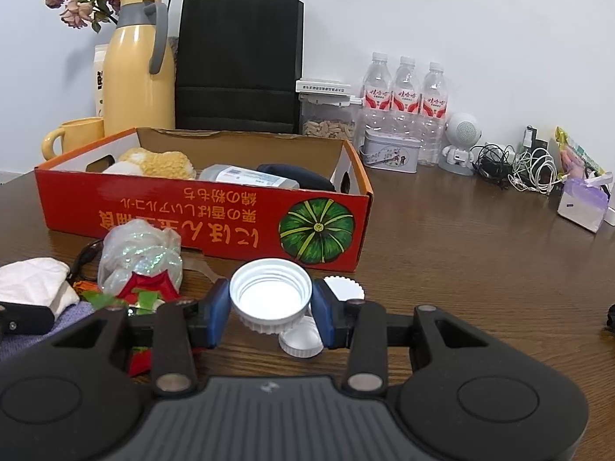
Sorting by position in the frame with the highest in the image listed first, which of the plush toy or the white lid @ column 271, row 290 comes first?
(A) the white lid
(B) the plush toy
(B)
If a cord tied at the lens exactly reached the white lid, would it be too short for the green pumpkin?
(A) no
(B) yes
(B)
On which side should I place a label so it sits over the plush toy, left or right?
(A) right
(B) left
(B)
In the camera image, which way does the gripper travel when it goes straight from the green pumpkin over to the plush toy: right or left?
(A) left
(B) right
(A)
